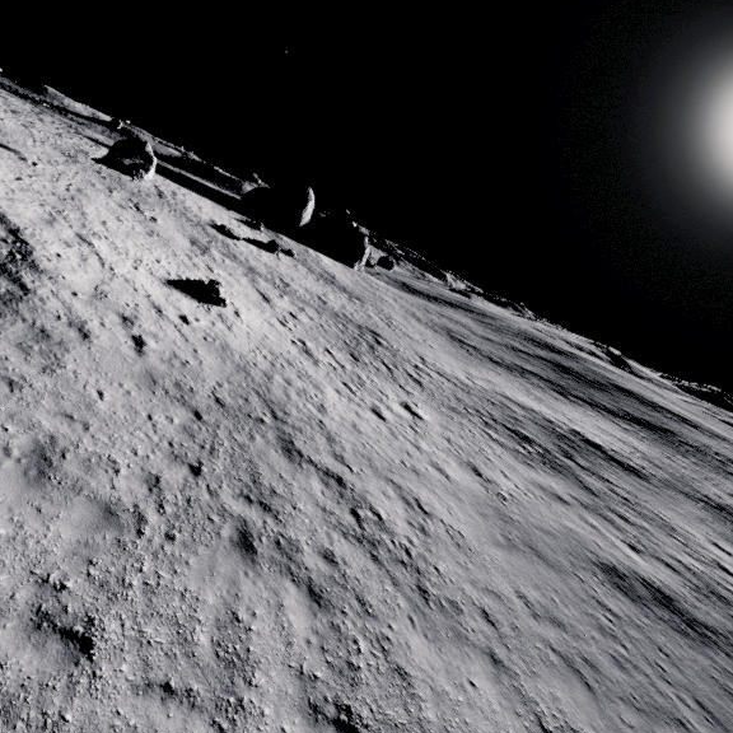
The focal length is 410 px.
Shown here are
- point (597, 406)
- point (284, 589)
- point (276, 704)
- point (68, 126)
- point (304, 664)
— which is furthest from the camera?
point (597, 406)

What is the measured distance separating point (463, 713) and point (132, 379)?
422 inches

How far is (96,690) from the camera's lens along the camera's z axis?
5.25 meters

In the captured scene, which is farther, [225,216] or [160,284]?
[225,216]

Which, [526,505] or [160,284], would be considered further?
[160,284]

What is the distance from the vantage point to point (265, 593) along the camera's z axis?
7597 millimetres

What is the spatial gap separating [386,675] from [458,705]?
59.2 inches

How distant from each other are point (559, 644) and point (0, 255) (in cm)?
1931

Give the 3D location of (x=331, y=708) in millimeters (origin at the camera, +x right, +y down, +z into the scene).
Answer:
(-544, 5412, 6385)

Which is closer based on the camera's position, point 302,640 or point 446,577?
point 302,640

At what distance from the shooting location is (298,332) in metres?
22.8

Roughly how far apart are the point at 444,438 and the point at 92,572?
601 inches

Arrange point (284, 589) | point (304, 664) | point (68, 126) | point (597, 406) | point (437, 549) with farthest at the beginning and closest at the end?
point (597, 406), point (68, 126), point (437, 549), point (284, 589), point (304, 664)

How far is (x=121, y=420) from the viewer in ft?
31.5

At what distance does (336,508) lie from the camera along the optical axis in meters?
10.8

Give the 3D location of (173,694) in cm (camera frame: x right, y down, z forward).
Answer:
(-264, 450, 560)

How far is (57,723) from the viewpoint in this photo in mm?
4830

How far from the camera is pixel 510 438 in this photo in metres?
24.2

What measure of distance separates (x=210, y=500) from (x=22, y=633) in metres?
3.72

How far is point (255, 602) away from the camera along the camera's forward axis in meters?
7.35

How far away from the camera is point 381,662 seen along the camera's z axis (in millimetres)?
7456

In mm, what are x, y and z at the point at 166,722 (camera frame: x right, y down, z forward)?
(-2597, 4629, 5301)

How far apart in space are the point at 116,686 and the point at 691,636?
1632 centimetres
